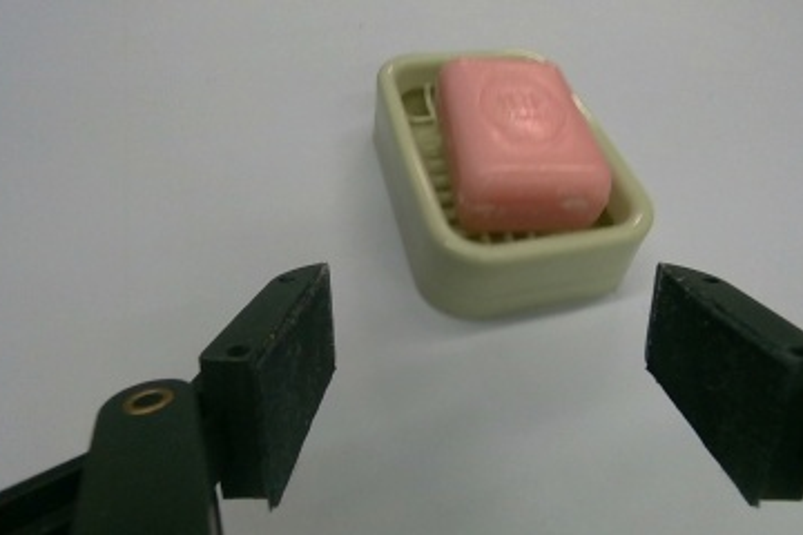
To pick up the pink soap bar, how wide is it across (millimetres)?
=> 53
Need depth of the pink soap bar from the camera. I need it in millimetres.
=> 162
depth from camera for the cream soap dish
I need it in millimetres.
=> 161
